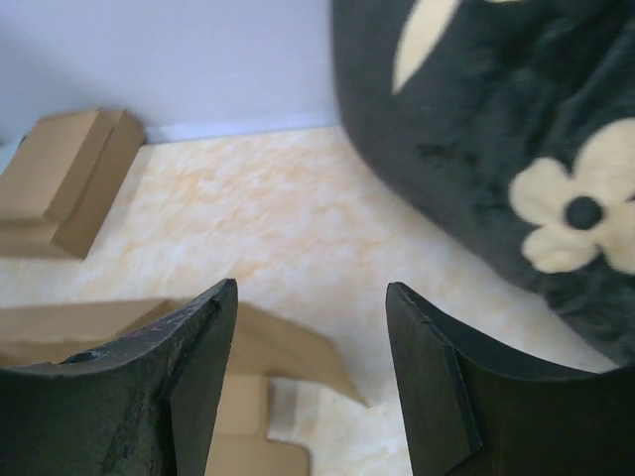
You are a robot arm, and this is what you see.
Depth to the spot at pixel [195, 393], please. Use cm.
9.9 centimetres
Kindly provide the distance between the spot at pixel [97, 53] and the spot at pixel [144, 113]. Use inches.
4.6 inches
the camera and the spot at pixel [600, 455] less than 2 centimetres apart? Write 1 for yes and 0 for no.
0
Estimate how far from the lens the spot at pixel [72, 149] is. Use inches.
22.8 inches
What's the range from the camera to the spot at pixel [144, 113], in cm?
67.9 centimetres
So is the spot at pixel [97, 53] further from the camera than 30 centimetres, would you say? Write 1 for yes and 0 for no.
1
